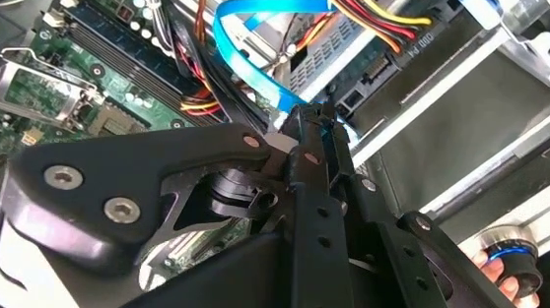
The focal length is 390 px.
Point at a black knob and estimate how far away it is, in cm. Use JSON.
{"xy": [517, 254], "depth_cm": 40.4}
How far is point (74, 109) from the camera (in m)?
0.32
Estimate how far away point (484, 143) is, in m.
0.21
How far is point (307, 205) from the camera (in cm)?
9.0
